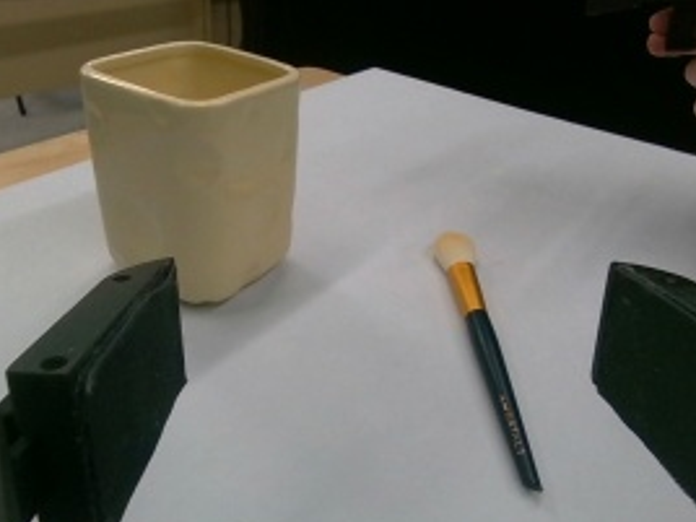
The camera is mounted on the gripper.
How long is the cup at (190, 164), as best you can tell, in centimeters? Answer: 14.1 cm.
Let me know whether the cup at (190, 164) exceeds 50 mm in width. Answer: Yes.
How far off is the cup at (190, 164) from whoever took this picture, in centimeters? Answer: 24.4 cm.
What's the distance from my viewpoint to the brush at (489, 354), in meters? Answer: 0.273 m.
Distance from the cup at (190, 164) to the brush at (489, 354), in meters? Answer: 0.164 m.
